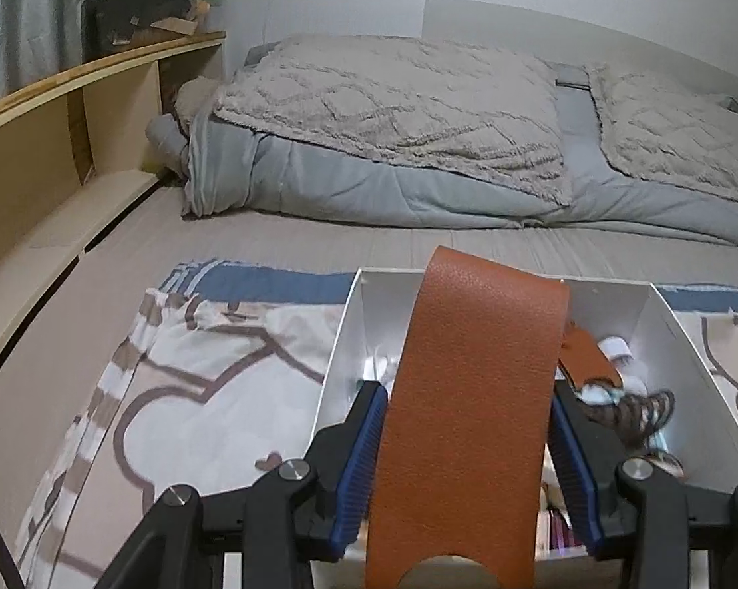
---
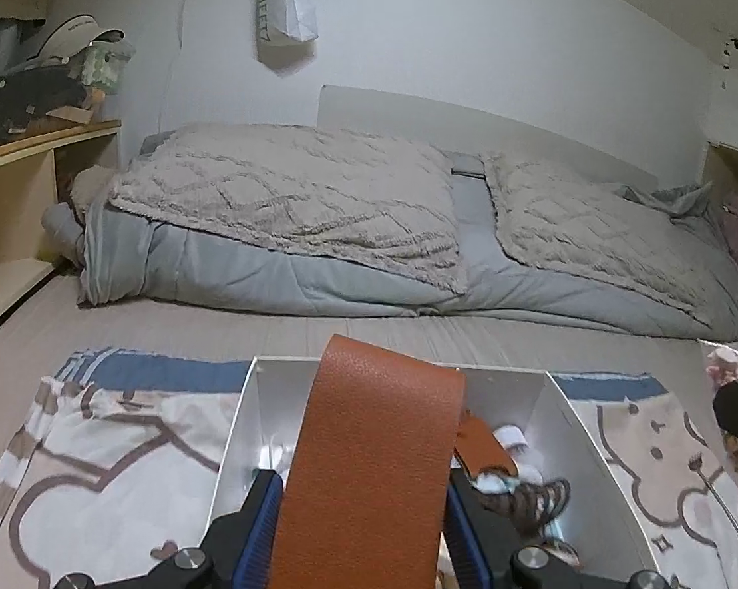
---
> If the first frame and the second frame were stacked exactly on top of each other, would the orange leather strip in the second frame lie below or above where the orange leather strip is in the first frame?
below
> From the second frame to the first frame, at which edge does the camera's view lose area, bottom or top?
top
